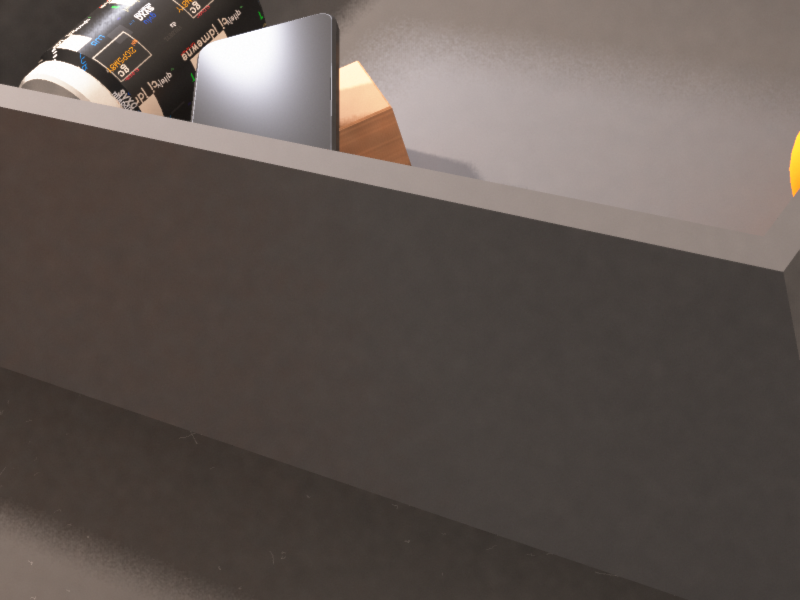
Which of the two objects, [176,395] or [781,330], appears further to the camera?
[176,395]

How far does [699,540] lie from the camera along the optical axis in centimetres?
62.4

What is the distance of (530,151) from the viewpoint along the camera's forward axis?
0.884 m

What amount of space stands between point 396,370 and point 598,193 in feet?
0.700

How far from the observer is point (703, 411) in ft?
1.887

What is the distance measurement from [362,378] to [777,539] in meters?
0.169

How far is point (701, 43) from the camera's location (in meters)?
0.914

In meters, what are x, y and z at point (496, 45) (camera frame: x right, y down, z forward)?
(0.051, -0.134, 0.966)

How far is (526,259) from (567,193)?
278mm

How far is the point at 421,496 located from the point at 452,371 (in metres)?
0.089

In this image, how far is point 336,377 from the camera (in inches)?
27.36

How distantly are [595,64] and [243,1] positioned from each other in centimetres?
19.0

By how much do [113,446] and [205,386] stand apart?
6.8cm

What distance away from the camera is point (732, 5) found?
3.061 feet

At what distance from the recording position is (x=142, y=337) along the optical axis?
767 millimetres

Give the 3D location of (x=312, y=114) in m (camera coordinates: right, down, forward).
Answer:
(-0.038, -0.081, 0.806)

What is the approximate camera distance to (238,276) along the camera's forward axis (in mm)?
688

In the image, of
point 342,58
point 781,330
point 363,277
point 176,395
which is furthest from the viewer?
point 342,58

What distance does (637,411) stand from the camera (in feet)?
1.955

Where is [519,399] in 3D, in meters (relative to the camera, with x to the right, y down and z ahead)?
(0.041, 0.034, 0.632)

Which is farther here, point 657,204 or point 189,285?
point 657,204

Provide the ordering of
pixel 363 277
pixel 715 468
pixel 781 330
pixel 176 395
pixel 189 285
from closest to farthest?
pixel 781 330 < pixel 715 468 < pixel 363 277 < pixel 189 285 < pixel 176 395
